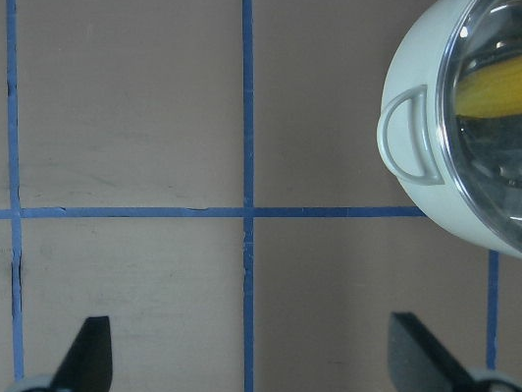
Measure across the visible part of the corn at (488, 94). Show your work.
Physical size: about 4.2 cm
Opposite edges: (488, 66), (488, 117)
Apparent size = 117 - 66 = 51 px
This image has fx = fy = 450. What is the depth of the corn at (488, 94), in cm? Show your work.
Distance = focal length * physical size / apparent size = 450 * 4.2 / 51 = 37.1 cm
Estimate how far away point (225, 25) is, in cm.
44.9
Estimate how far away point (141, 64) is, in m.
0.45
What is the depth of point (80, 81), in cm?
45.8
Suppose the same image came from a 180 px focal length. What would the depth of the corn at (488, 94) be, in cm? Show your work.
Distance = focal length * physical size / apparent size = 180 * 4.2 / 51 = 14.8 cm
